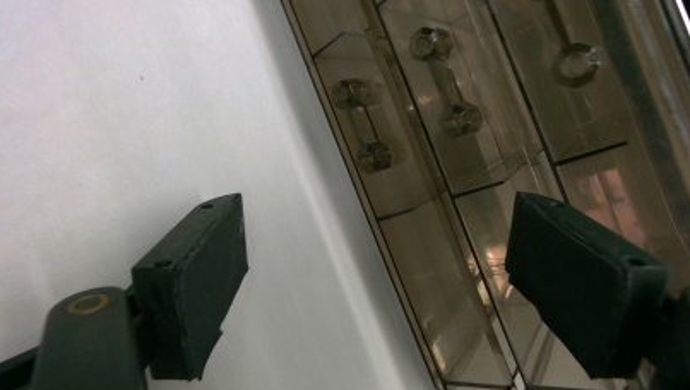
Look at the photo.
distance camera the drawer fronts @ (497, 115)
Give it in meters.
0.111 meters
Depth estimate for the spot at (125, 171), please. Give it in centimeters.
9.3 centimeters
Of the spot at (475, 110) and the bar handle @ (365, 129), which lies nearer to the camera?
the spot at (475, 110)
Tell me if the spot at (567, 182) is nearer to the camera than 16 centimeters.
yes
